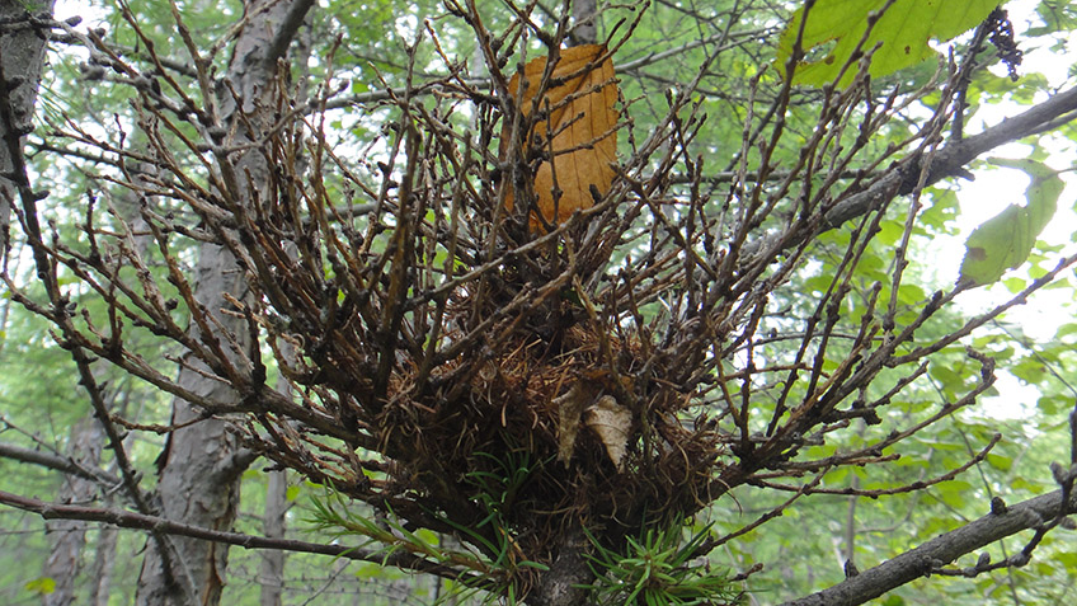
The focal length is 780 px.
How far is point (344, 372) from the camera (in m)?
0.25
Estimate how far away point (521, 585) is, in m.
0.29
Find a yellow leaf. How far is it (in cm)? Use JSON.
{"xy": [568, 130], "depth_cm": 31.2}
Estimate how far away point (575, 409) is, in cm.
25.6
